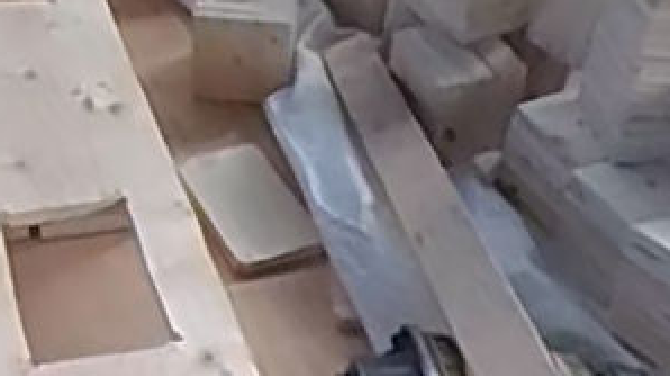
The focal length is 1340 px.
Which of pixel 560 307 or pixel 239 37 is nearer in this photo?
pixel 560 307

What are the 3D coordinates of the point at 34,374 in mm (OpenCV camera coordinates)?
(-180, 112, 797)

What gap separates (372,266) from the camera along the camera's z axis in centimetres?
104.0

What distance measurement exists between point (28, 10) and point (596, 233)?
0.505 meters

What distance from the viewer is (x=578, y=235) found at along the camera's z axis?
1116 millimetres

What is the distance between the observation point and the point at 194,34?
4.059ft

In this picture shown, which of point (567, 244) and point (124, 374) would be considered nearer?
point (124, 374)

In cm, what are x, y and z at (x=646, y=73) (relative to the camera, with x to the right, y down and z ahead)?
(23.7, -8.7, 103.9)

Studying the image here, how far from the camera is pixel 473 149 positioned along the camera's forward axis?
47.22 inches

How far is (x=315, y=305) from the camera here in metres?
1.047

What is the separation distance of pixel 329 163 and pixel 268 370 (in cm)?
21.4

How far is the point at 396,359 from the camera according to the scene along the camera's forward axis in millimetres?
908

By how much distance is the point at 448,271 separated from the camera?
3.135 ft

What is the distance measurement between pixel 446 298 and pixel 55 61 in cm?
37.1

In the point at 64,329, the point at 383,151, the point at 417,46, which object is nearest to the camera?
the point at 64,329

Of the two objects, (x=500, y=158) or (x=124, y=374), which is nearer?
(x=124, y=374)

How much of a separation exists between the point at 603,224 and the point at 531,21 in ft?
0.791

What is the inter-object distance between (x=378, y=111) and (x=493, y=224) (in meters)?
0.158

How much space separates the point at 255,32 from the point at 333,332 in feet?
1.049

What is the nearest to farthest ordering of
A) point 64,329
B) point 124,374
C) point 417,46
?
point 124,374 < point 64,329 < point 417,46

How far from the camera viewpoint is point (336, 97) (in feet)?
3.841

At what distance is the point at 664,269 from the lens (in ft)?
3.198

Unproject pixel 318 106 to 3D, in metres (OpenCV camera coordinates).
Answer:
(-0.015, -0.070, 1.157)
